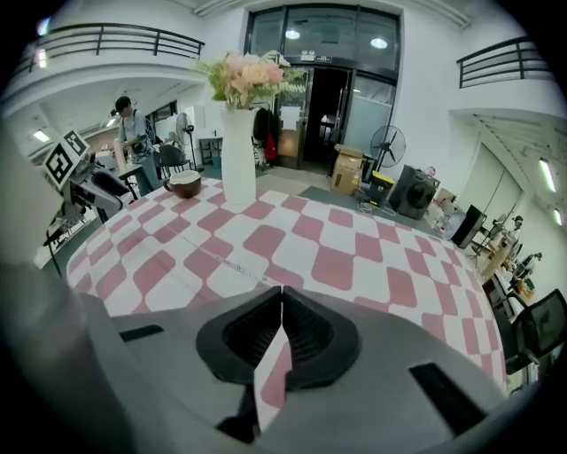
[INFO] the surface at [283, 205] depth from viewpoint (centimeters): 37.0
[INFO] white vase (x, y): [236, 168]
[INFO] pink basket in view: false
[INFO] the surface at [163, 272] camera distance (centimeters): 16.9
